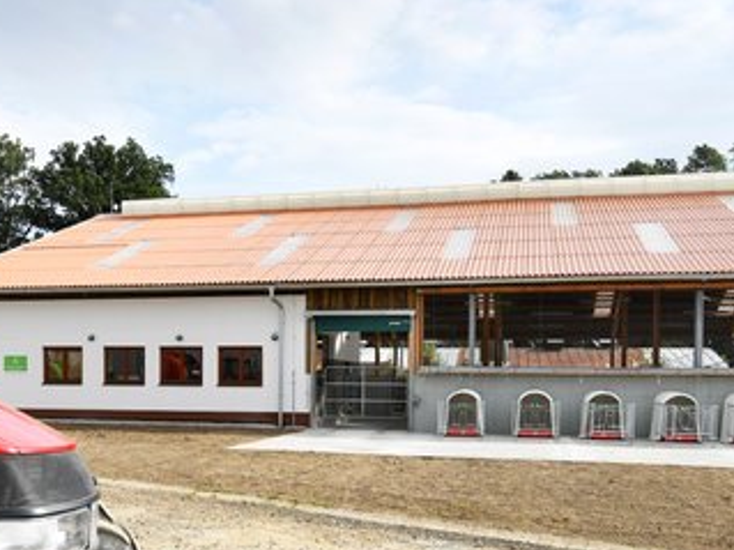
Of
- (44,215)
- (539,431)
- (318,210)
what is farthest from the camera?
(44,215)

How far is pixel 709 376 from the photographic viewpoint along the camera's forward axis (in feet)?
53.2

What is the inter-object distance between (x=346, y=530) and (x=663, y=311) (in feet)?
37.5

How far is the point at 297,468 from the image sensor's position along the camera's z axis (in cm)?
1193

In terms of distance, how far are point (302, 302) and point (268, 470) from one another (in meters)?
6.50

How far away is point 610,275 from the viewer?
1628 cm

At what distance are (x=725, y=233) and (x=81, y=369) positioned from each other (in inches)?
569

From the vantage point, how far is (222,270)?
18.6 metres

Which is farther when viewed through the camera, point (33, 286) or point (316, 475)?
point (33, 286)

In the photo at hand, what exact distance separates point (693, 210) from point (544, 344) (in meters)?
6.04

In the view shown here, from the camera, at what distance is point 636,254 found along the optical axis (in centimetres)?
1758

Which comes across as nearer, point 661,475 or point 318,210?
point 661,475

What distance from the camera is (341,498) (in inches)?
375

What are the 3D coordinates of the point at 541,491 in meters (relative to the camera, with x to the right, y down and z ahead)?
(2.08, 2.59, 10.20)

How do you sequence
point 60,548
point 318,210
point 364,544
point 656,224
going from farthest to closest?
point 318,210 → point 656,224 → point 364,544 → point 60,548

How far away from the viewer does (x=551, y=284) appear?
16.6 m

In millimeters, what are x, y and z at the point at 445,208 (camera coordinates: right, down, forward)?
(2099, -1806, 23188)

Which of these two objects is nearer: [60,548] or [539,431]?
[60,548]

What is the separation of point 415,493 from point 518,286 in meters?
7.67

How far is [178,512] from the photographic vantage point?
832cm

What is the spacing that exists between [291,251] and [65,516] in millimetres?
17778

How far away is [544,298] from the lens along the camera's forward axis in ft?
57.8

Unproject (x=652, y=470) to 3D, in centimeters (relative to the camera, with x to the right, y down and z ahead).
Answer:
(401, 277, 1215)
